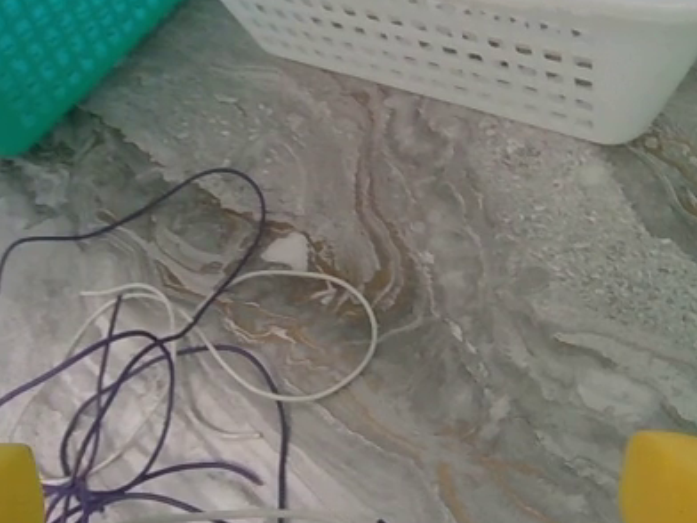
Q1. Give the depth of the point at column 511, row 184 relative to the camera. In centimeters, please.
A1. 28.6

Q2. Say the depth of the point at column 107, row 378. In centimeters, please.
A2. 27.1

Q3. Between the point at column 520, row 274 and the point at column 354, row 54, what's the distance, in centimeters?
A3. 12.1

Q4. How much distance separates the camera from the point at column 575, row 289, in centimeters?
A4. 25.6

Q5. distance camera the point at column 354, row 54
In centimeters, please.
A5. 30.3

